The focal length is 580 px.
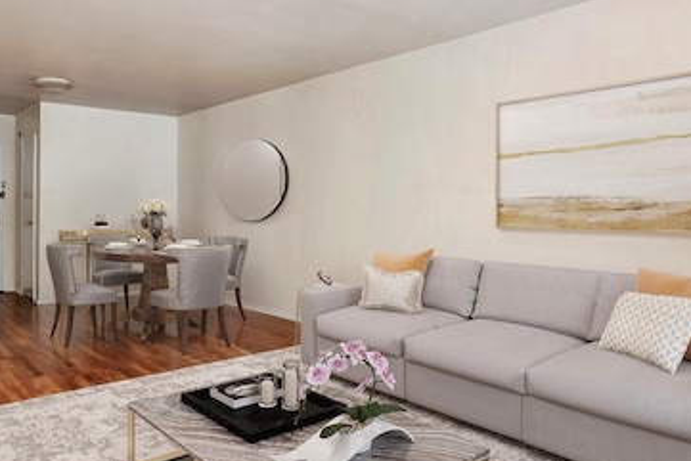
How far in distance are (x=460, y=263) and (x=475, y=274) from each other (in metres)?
0.15

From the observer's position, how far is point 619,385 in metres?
2.37

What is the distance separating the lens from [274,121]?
614cm

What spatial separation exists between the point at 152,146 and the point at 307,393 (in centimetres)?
605

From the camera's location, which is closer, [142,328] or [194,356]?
[194,356]

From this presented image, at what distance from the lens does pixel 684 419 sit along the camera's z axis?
7.05 ft

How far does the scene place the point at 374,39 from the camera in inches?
167

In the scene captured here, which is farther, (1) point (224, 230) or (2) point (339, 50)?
(1) point (224, 230)

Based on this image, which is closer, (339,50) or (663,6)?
(663,6)

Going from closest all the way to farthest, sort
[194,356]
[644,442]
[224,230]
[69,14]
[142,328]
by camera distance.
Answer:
1. [644,442]
2. [69,14]
3. [194,356]
4. [142,328]
5. [224,230]

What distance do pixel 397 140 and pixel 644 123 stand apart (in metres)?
1.98

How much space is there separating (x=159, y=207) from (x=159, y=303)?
1256mm

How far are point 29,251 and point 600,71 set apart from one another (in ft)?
22.2

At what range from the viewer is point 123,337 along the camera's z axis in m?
5.16

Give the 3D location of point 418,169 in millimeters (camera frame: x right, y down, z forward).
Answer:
(585, -491, 4563)

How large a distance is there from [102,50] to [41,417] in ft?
9.26

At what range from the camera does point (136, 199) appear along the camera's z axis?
7.62 metres

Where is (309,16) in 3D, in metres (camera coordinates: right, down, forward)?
(-0.23, -1.40, 3.74)

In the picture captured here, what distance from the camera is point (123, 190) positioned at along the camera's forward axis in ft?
24.5

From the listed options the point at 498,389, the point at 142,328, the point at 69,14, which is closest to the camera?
the point at 498,389

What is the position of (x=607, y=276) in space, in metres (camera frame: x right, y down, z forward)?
(1.47, 0.25, 3.16)

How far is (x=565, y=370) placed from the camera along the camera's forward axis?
8.47ft

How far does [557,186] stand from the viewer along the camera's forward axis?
3.63m
